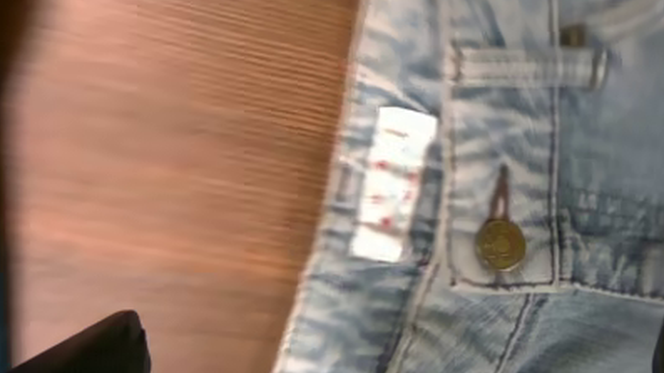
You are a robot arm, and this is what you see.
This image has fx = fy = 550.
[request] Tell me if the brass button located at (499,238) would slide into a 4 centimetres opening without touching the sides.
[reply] Yes
